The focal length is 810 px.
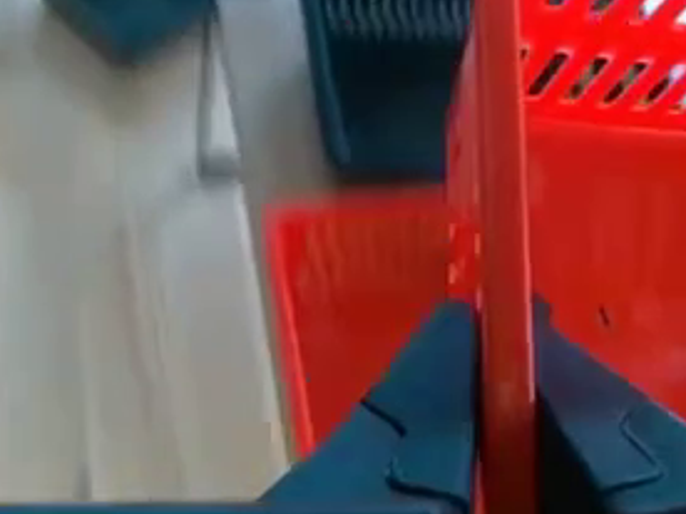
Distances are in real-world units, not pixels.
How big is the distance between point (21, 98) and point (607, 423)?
49.5 centimetres

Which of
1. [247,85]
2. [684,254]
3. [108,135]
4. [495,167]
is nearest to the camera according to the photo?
[495,167]

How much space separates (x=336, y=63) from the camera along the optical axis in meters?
0.371

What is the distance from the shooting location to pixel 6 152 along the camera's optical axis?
0.483 meters

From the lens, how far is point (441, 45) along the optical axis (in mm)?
390

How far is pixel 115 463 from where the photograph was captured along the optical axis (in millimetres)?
424

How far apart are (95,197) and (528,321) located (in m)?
0.428

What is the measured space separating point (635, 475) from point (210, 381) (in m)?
0.404

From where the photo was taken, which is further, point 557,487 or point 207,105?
point 207,105

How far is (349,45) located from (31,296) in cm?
22.2

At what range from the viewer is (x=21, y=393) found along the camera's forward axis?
429 mm

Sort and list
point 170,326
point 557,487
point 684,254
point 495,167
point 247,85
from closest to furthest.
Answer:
1. point 557,487
2. point 495,167
3. point 684,254
4. point 247,85
5. point 170,326

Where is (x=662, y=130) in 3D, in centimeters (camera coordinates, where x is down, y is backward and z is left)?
(-3.1, -19.2, -7.9)

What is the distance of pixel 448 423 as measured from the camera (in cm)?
7.1

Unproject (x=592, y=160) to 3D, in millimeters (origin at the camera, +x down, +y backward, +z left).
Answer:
(-23, -189, -60)

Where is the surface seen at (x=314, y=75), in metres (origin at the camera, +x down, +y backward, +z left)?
(-0.084, -0.369, 0.012)

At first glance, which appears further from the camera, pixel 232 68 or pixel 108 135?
pixel 108 135

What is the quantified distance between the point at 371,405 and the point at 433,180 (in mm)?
284

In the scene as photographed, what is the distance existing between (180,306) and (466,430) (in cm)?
40.8

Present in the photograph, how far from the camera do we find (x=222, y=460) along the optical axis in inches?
17.17

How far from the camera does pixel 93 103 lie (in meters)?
0.510

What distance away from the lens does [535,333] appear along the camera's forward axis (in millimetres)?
92

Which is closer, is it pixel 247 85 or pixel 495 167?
pixel 495 167
